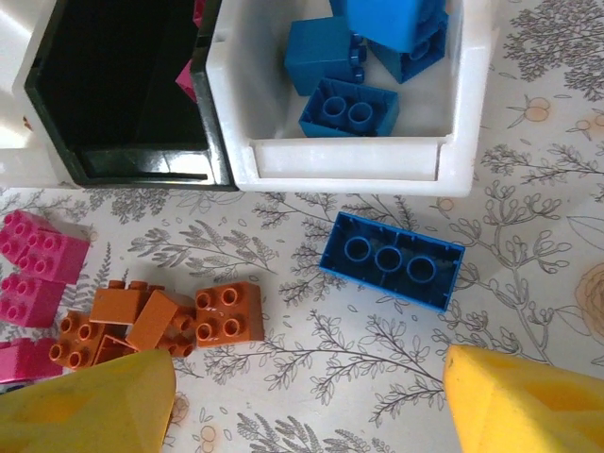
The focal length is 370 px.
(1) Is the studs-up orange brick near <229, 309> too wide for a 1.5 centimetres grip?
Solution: yes
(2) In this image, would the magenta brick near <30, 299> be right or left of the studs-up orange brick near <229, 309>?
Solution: left
